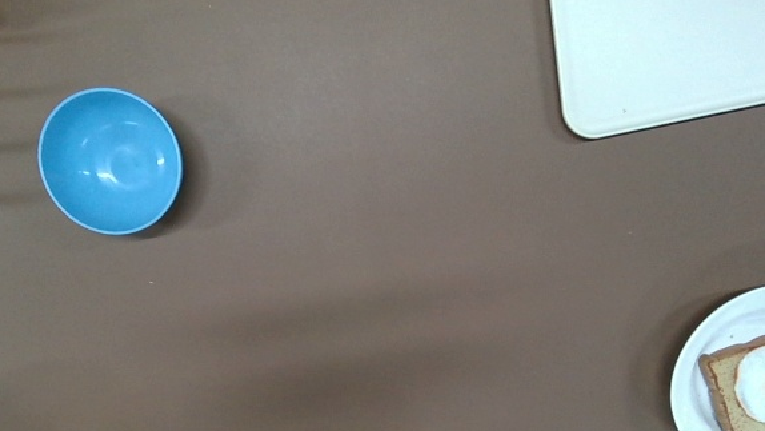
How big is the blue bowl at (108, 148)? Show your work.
Physical size: about 13.5 cm
Opposite edges: (61, 209), (158, 112)
Apparent size = sqrt((158 - 61)^2 + (209 - 112)^2) = 137 px
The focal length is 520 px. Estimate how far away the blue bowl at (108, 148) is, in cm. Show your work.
Depth = focal length * physical size / apparent size = 520 * 13.5 / 137 = 51.2 cm
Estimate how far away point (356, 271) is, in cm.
56.3
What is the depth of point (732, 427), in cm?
57.5
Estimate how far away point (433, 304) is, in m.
0.572
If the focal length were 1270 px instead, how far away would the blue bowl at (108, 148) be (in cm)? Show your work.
Depth = focal length * physical size / apparent size = 1270 * 13.5 / 137 = 125.1 cm
